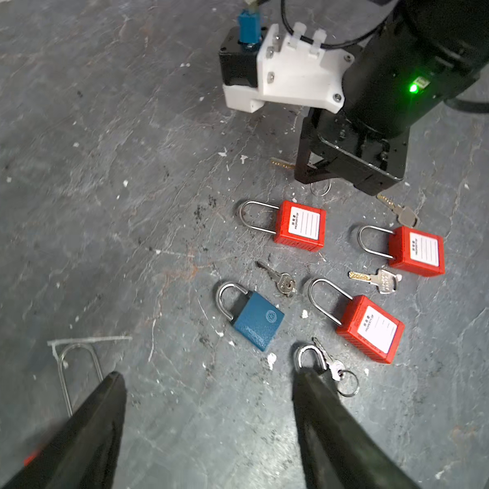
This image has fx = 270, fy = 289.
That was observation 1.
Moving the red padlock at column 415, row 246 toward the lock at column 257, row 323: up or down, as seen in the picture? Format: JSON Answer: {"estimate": "down"}
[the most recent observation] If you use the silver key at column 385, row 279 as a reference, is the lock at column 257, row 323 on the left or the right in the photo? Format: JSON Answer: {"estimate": "left"}
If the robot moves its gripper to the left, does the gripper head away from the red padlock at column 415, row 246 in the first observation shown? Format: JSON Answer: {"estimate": true}
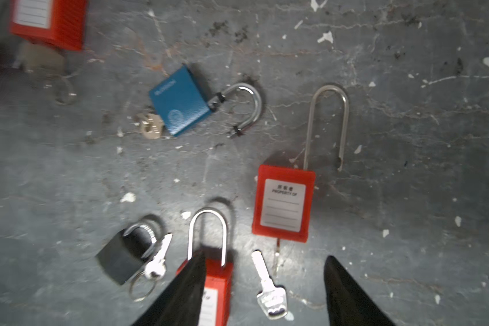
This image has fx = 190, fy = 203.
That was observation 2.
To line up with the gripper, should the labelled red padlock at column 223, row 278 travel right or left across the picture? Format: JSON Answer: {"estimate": "right"}
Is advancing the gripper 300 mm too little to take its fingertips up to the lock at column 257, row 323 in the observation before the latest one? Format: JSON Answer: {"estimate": false}
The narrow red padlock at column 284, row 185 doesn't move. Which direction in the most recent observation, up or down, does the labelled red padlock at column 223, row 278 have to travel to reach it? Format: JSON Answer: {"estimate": "up"}
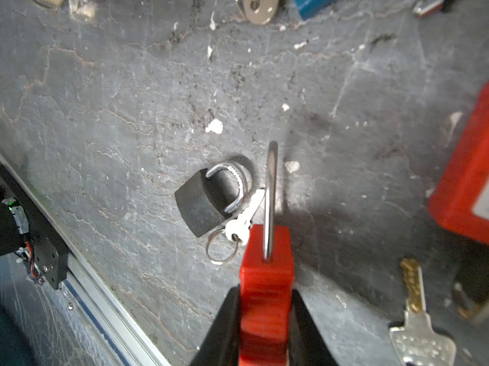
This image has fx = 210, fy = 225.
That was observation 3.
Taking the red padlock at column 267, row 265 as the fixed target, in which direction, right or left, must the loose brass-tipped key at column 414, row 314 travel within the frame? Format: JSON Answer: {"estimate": "left"}
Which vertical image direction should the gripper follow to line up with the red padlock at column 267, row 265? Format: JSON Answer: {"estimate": "up"}
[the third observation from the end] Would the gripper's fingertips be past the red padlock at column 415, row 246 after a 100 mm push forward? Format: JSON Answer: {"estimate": false}
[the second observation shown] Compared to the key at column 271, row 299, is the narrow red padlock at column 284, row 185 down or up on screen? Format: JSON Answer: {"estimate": "up"}
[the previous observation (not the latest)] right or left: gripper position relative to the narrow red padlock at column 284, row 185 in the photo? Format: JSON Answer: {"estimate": "left"}
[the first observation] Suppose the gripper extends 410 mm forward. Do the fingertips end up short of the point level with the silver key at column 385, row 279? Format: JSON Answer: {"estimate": false}
